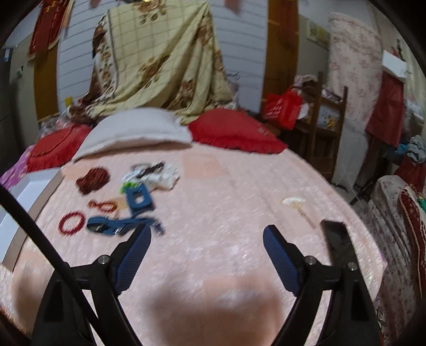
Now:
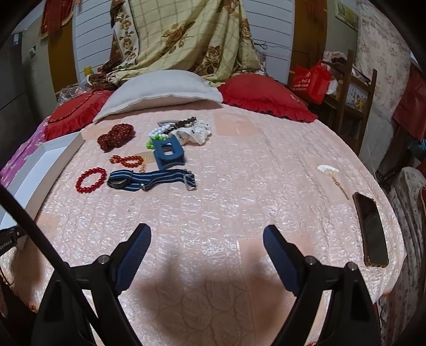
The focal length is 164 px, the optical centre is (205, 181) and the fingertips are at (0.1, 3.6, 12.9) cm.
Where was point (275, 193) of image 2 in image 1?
[236, 234]
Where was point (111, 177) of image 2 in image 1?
[89, 223]
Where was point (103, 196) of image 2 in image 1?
[84, 240]
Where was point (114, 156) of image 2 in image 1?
[92, 200]
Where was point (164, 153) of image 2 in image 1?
[134, 201]
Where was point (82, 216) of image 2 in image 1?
[66, 257]
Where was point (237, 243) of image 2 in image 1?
[200, 282]
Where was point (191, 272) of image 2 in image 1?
[162, 307]
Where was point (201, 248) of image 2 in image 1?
[169, 287]
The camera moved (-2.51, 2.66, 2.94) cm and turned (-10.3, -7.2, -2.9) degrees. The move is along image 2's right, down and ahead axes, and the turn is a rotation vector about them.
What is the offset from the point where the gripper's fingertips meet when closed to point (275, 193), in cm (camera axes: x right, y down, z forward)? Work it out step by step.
Match in image 1: (236, 234)
Lens distortion: too large to triangulate
Estimated depth ≈ 23.6 cm
Right of the camera ≈ 10.8 cm
Down from the camera ≈ 1.9 cm
From the fingertips = (right, down, depth) - fingertips = (10.8, 1.9, 23.6) - (0.1, 3.6, 12.9) = (10.7, -1.7, 10.7) cm
Between the fingers? no
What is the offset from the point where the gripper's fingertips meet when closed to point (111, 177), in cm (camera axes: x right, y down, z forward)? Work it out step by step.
Match in image 1: (89, 223)
Lens distortion: too large to triangulate
Estimated depth ≈ 23.6 cm
Right of the camera ≈ -15.4 cm
Down from the camera ≈ -0.7 cm
From the fingertips = (right, down, depth) - fingertips = (-15.4, -0.7, 23.6) - (0.1, 3.6, 12.9) = (-15.5, -4.3, 10.7) cm
Between the fingers? no
